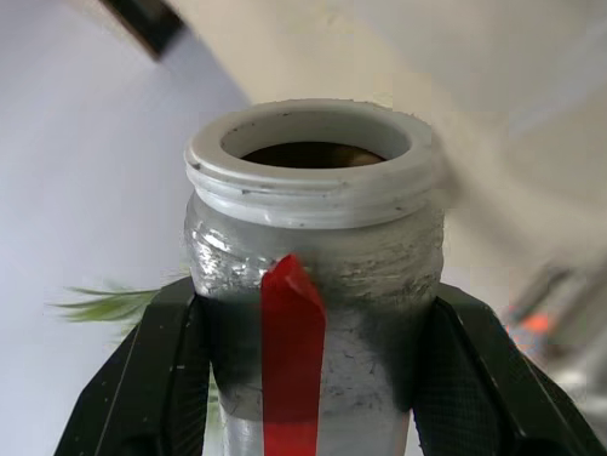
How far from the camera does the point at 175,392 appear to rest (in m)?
0.063

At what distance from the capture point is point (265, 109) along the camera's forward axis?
0.085m

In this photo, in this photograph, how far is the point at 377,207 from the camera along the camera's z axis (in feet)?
0.221

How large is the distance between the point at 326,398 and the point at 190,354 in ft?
0.078

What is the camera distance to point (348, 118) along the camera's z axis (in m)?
0.087

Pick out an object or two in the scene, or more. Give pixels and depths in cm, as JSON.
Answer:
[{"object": "jar", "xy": [314, 249], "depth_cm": 6.8}]

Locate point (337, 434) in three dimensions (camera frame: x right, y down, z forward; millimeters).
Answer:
(6, 37, 83)

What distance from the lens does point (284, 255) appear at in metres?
0.068

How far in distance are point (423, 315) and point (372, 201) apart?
0.025 m

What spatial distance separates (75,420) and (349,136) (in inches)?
2.49

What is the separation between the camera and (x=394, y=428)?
90mm

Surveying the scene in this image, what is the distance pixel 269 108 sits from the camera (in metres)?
0.086

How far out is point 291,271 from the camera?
0.221ft

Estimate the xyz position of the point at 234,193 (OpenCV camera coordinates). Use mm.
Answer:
(-10, -5, 67)
